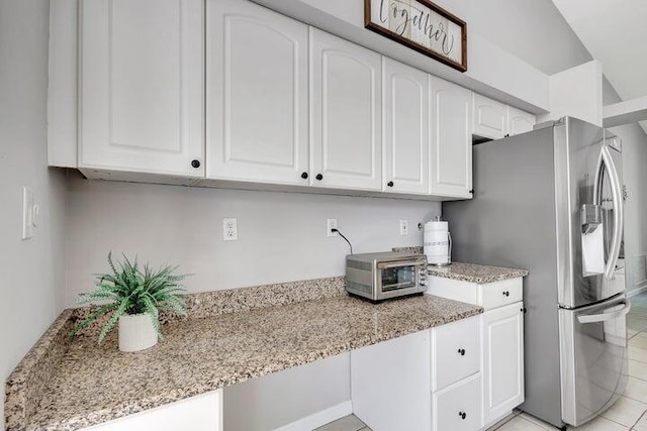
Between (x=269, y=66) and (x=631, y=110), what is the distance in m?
3.95

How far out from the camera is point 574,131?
1.69 meters

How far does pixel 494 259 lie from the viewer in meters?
2.00

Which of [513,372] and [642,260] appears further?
[642,260]

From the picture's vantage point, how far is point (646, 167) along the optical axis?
17.7 feet

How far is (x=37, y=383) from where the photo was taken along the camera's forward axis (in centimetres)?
73

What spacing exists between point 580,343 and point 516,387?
432 millimetres

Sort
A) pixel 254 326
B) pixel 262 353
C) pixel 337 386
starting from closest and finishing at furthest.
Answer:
pixel 262 353 → pixel 254 326 → pixel 337 386

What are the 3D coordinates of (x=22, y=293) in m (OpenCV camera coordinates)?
(-0.73, 0.19, 0.73)

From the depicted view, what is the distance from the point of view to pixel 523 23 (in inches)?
112

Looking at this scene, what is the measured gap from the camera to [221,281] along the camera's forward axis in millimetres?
1459

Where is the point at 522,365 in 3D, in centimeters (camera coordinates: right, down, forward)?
(120, 91, 182)

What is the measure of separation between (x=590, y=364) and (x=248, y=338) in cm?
194

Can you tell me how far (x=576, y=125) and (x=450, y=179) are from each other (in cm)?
71

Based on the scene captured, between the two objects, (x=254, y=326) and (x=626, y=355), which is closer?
(x=254, y=326)

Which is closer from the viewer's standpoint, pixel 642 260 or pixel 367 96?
pixel 367 96

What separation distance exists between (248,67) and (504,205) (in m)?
1.74

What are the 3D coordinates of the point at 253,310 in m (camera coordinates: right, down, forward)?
(-0.35, 0.47, 1.48)

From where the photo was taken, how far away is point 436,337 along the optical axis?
139 cm

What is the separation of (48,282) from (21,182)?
37cm

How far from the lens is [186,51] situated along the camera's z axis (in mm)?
1114

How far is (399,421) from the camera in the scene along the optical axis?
5.00 ft

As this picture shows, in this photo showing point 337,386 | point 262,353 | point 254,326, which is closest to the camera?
point 262,353
